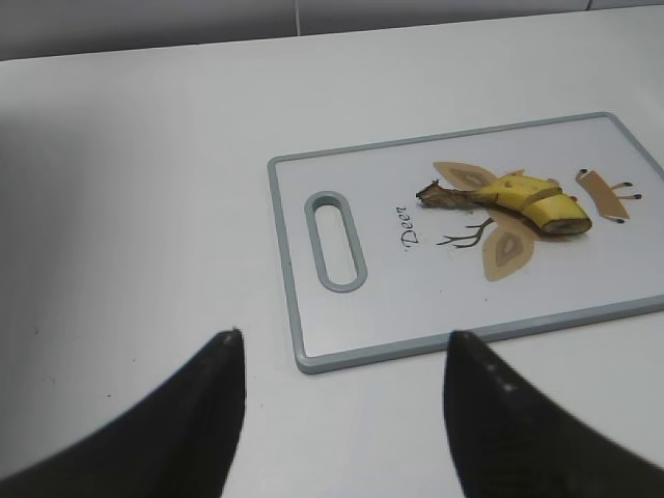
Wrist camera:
- To place the board near column 416, row 289 at the banana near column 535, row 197, which direction across the image would it travel, left or right?
- Right
- To place the banana at the board near column 416, row 289, would a person move it down or up in the picture?
- Down
